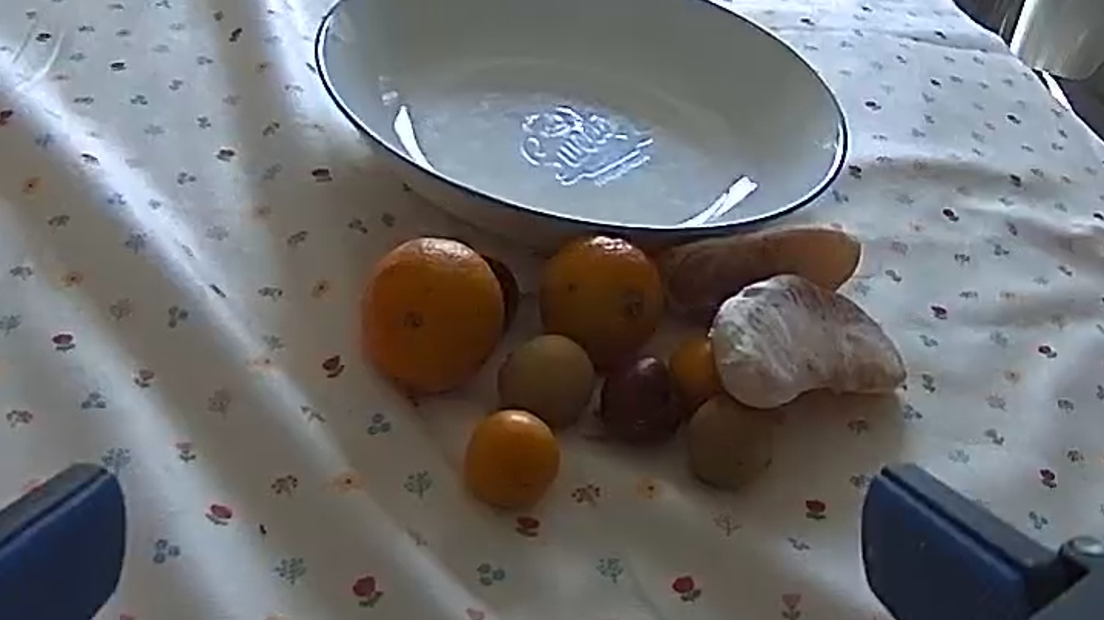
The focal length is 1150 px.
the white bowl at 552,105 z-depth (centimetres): 47.5
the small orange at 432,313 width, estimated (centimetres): 4.0
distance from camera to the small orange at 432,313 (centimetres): 32.1
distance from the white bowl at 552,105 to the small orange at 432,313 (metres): 0.175
